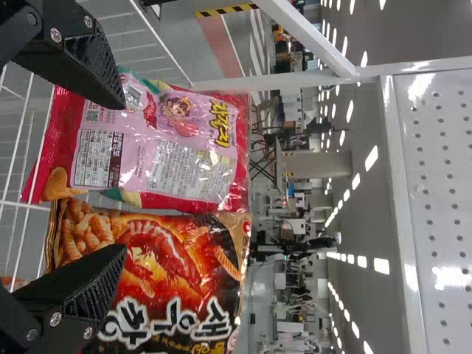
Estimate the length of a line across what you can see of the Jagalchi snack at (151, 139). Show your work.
Actual size: about 22.1 cm
Edge pixels: (45, 133), (248, 146)
Size in the image = sqrt((248 - 45)^2 + (146 - 133)^2) = 203 px
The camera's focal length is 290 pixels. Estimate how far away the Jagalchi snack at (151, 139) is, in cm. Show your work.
Distance = focal length * actual size / size in the image = 290 * 22.1 / 203 = 31.6 cm
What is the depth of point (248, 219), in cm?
33.6
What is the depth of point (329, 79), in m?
0.36
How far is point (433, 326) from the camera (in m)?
0.28
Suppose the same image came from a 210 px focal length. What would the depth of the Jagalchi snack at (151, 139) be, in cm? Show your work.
Distance = focal length * actual size / size in the image = 210 * 22.1 / 203 = 22.9 cm
